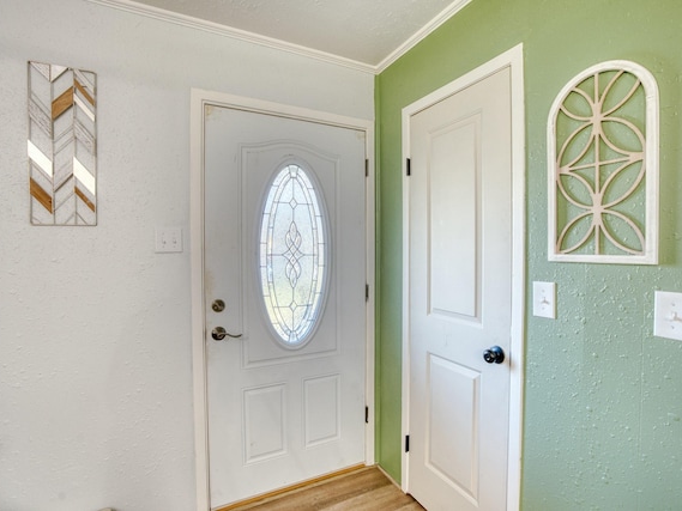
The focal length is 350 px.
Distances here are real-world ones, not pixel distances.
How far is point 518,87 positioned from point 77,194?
5.80 feet

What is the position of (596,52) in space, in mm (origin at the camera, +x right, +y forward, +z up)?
(763, 1042, 609)

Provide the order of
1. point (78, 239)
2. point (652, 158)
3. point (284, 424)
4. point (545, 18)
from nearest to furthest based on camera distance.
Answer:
1. point (652, 158)
2. point (545, 18)
3. point (78, 239)
4. point (284, 424)

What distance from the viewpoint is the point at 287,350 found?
1.82 m

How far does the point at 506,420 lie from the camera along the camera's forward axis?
132cm

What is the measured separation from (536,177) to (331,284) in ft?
3.61

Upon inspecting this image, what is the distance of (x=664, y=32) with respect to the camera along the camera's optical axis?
0.91 m

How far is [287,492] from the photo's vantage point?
1829mm

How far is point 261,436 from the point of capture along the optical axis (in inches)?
69.7

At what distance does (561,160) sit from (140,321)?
5.77 ft

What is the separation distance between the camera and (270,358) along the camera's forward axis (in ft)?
5.85

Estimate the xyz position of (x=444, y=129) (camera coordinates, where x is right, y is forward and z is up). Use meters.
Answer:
(0.47, 1.58, 0.57)

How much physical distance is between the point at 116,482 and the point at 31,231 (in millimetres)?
1126

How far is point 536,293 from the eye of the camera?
1.21 metres

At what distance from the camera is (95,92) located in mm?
1429

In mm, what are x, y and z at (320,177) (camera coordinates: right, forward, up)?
(-111, 1862, 420)

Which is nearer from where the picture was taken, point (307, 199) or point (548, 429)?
point (548, 429)

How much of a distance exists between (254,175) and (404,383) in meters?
1.33

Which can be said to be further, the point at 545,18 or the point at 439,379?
the point at 439,379

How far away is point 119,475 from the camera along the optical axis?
1499 mm

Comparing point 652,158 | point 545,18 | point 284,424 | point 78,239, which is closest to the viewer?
point 652,158

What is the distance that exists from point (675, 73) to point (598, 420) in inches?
38.6

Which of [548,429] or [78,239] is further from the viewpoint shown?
[78,239]
